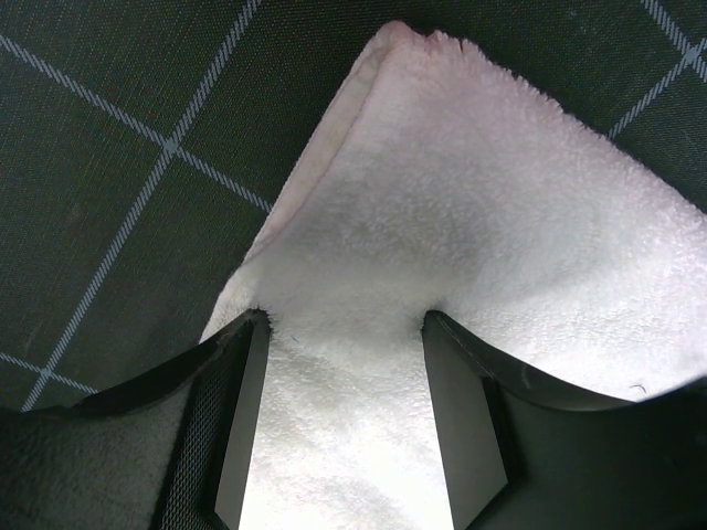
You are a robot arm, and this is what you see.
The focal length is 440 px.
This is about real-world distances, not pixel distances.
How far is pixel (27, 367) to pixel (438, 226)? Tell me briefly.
My estimate is 0.161 meters.
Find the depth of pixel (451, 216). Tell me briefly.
Roughly 0.133 meters from the viewpoint.
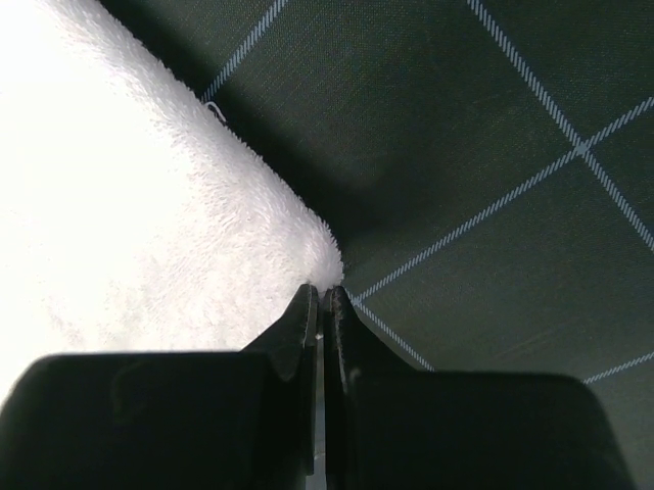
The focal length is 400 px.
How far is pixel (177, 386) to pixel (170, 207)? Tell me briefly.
My estimate is 0.131 meters.
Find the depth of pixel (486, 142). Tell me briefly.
Roughly 0.142 meters from the viewpoint.
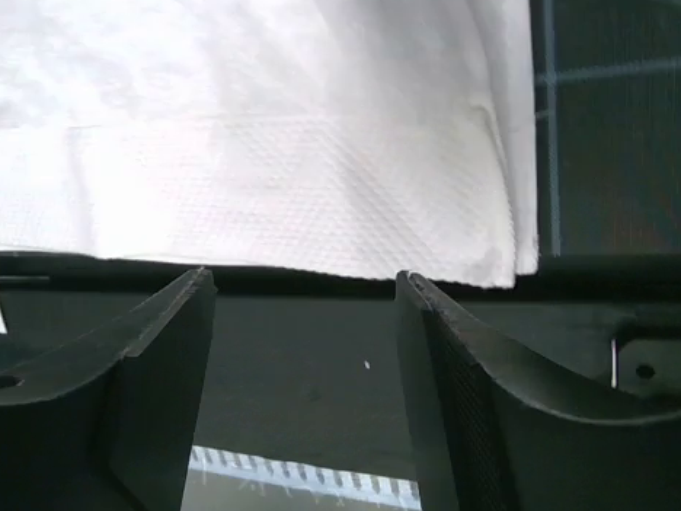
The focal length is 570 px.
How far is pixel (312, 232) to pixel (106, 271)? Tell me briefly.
My estimate is 0.141 meters.
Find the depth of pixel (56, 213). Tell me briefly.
Roughly 0.322 meters from the viewpoint.
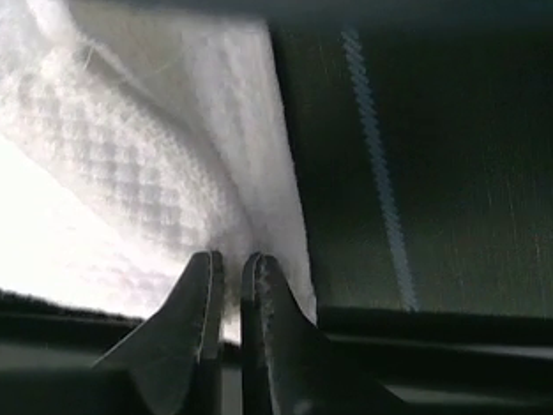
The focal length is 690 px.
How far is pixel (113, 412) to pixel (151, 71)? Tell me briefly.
My estimate is 0.109 meters.
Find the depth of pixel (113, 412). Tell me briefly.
Roughly 0.041 meters from the viewpoint.
